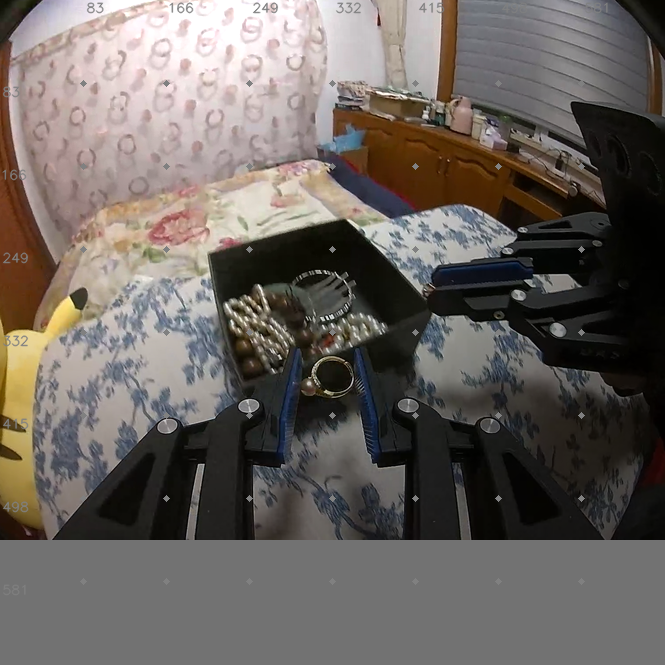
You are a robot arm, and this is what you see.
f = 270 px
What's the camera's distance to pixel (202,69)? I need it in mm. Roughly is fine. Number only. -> 1298
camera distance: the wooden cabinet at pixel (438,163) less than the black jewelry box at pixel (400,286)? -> no
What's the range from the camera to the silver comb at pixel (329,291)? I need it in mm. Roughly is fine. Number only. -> 253
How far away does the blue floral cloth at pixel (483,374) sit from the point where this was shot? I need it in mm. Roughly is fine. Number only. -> 190
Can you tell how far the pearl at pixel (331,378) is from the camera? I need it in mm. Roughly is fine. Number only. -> 123
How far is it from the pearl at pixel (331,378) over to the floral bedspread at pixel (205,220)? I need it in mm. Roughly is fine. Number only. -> 976
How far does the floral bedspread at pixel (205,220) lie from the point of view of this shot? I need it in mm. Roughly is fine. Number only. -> 938
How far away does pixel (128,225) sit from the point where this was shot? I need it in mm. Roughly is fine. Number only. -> 906
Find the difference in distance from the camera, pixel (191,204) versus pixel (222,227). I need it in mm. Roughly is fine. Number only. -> 143
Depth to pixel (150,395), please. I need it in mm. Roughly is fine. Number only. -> 162
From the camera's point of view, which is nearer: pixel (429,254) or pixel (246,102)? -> pixel (429,254)
